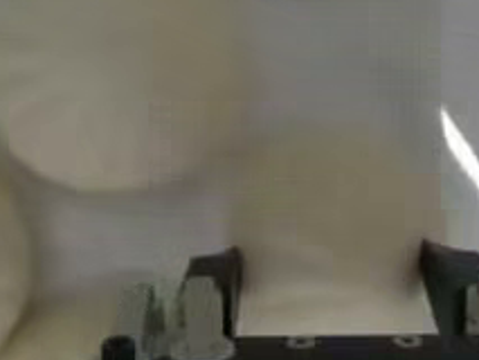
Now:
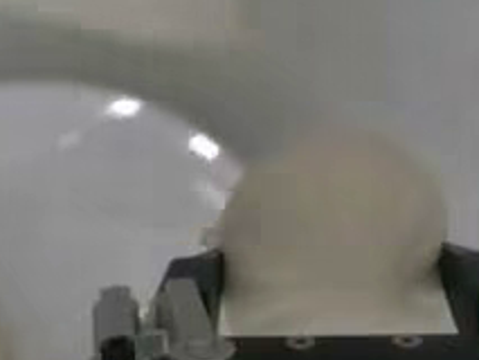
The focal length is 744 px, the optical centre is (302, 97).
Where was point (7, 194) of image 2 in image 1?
out of view
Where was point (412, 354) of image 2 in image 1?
on the gripper
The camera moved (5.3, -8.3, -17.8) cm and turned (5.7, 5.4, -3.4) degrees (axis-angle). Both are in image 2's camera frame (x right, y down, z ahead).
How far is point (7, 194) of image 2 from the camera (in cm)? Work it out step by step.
Same point in image 1: out of view, so can't triangulate
Estimated depth ≈ 39.3 cm
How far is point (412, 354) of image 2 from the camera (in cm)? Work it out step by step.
Same point in image 1: it moves with the camera, so can't triangulate
Estimated depth ≈ 16.0 cm
